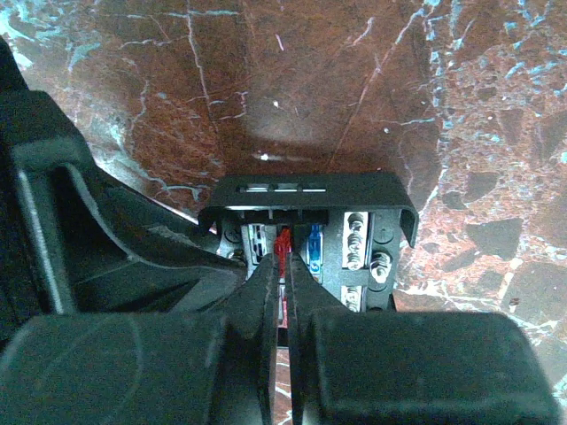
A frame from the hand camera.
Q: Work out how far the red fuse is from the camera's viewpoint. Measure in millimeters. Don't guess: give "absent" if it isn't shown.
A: 148 millimeters
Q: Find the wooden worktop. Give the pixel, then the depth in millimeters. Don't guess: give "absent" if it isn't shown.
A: absent
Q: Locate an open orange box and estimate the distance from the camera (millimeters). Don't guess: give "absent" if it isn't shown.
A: absent
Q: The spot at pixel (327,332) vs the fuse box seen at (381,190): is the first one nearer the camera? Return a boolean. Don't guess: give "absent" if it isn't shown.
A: true
